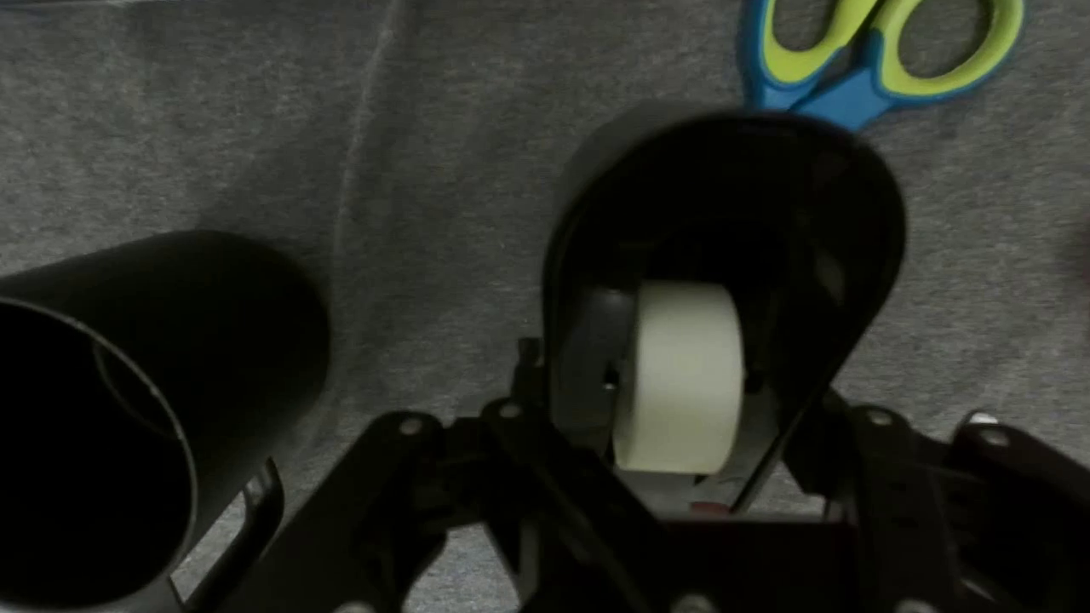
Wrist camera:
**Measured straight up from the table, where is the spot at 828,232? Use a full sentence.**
Measured up from the table, the spot at 828,232 is at 12.2 centimeters.

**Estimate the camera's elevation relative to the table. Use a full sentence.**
The lens's height over the table is 22.6 centimeters.

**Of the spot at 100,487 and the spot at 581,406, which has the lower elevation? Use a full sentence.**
The one that's lower is the spot at 100,487.

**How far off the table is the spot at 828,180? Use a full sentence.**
Relative to the table, the height of the spot at 828,180 is 12.6 centimeters.

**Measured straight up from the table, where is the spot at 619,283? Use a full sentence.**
The spot at 619,283 is 11.6 centimeters above the table.

